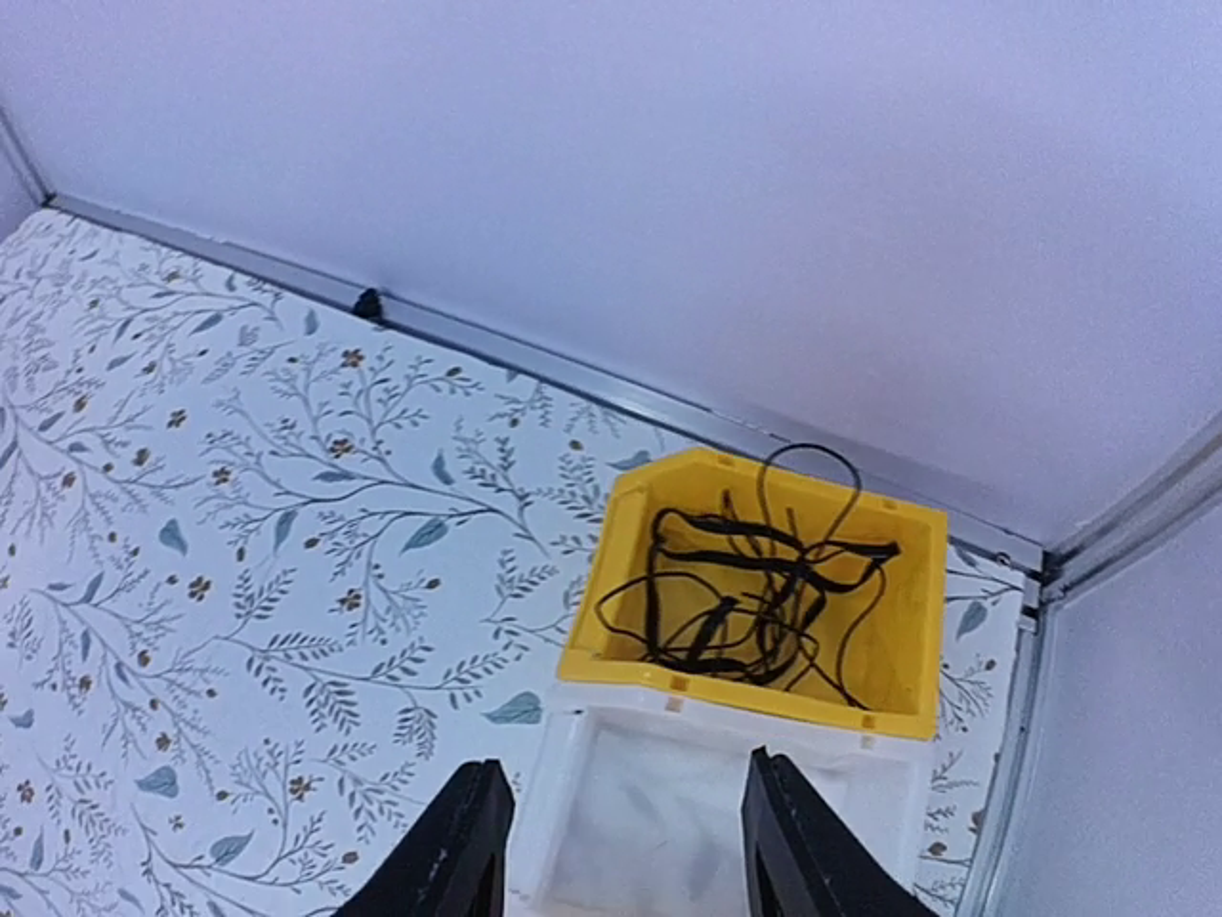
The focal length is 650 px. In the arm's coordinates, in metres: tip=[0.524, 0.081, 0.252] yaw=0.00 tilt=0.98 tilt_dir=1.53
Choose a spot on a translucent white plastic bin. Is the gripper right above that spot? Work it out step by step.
Translucent white plastic bin: at (625, 822)
Going straight down, the gripper lands at: (595, 803)
Offset right in the image ≈ 0.015 m
Offset up in the image ≈ -0.010 m
Image right, in the arm's axes = (cos(yaw), sin(yaw)) = (cos(0.00), sin(0.00)) = (1.000, 0.000)
Image up, in the arm's axes = (-sin(yaw), cos(yaw)) = (0.000, 1.000)
Move = offset right · image right + offset up · image up = 0.015 · (1.000, 0.000) + (-0.010) · (0.000, 1.000) = (0.015, -0.010) m
New position = tip + move = (0.524, 0.081) + (0.015, -0.010) = (0.539, 0.071) m
Length of the move = √(0.015² + (-0.010)²) = 0.018 m
Lined up (within 0.02 m)? 0.018 < 0.02, so yes
